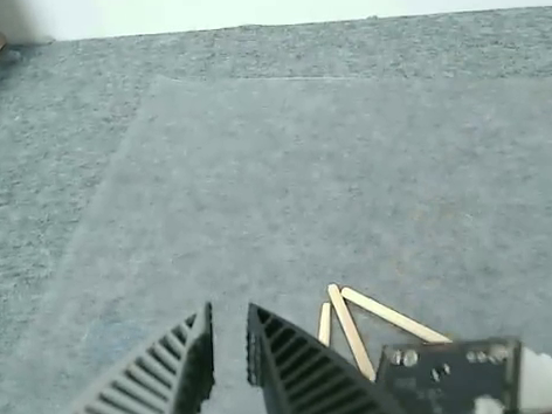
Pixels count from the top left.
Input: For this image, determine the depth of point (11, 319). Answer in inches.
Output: 11.1 in
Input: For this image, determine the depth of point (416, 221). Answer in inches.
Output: 11.9 in
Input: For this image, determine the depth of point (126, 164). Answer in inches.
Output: 14.3 in
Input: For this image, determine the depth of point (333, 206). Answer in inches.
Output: 12.5 in
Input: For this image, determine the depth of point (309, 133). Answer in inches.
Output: 14.3 in
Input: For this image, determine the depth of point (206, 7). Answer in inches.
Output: 18.2 in
